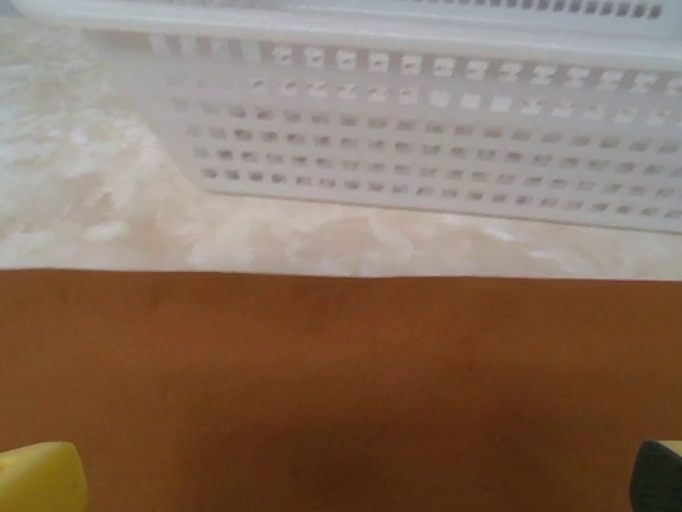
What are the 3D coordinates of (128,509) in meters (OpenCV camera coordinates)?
(-0.064, 0.077, 0.174)

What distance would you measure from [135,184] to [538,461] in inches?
8.57

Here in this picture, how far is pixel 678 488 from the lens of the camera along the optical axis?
0.081m

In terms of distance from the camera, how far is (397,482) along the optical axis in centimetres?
17.9

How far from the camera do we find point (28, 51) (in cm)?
37.4

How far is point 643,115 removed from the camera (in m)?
0.195

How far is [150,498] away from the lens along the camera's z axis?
0.177 meters

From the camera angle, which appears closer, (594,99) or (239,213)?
(594,99)

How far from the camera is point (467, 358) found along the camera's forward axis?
0.212 meters

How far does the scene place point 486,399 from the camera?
0.199 metres

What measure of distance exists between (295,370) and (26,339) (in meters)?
0.103

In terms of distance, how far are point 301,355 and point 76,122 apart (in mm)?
202

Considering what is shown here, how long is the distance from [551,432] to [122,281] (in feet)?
0.576

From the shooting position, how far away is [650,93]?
18.4 cm

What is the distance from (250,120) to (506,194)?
11.4 cm

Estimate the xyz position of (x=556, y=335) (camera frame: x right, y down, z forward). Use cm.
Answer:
(8.4, 3.1, 22.0)

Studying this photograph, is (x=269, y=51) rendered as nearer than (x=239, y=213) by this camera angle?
Yes

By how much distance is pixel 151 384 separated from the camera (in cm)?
20.4

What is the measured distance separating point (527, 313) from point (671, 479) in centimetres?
14.7

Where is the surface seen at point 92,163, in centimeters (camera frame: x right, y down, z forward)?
(-12.6, -4.7, 29.3)

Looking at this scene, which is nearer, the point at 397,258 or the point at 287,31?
the point at 287,31
